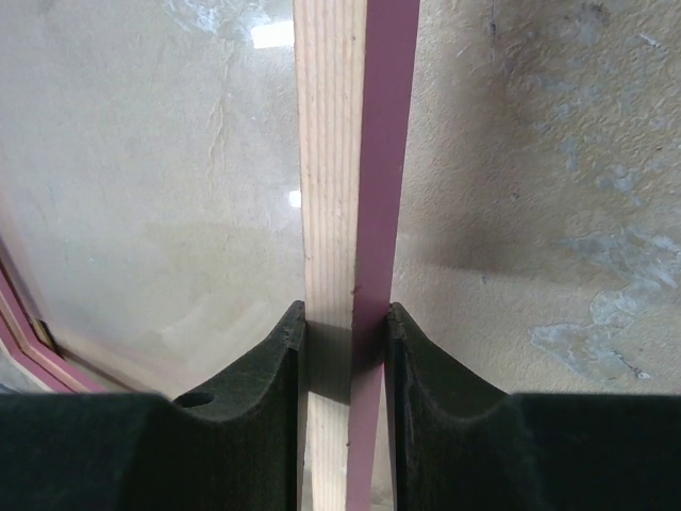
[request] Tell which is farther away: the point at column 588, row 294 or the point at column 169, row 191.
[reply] the point at column 169, row 191
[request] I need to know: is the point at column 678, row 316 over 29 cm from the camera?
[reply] no
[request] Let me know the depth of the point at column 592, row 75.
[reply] approx. 11.2 cm
